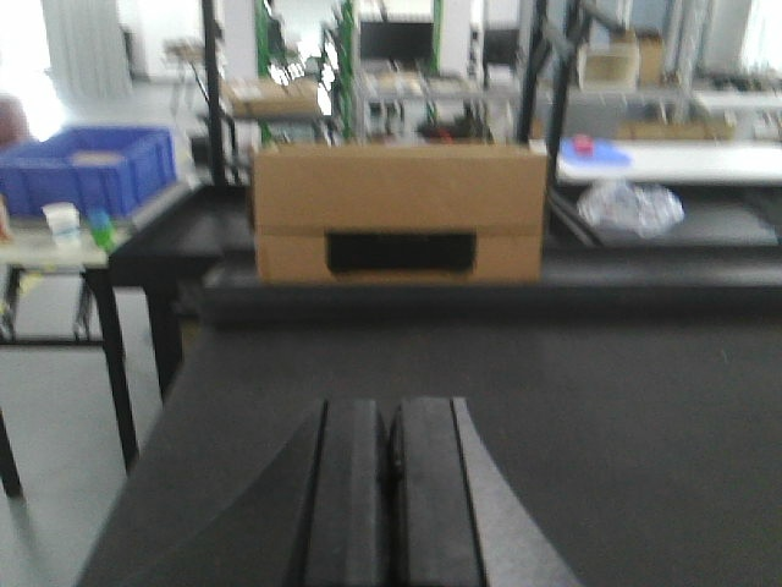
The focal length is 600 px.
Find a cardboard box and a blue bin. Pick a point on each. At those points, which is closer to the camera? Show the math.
Cardboard box: pixel (379, 196), depth ≈ 93.2 cm
Blue bin: pixel (39, 171), depth ≈ 141.6 cm
Depths: 93.2 < 141.6
Closer: cardboard box
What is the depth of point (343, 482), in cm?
8.0
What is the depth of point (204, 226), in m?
1.610
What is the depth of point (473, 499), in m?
0.079
